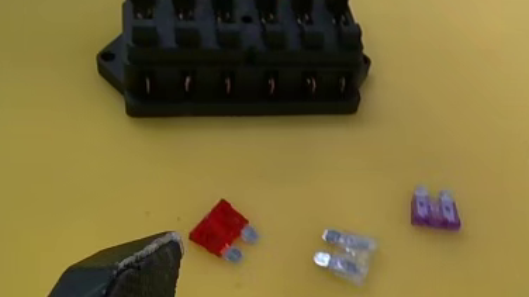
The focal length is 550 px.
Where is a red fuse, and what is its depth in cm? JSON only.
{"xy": [222, 227], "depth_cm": 18.8}
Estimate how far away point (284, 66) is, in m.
0.213
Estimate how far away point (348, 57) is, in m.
0.216
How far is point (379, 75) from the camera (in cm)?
25.1
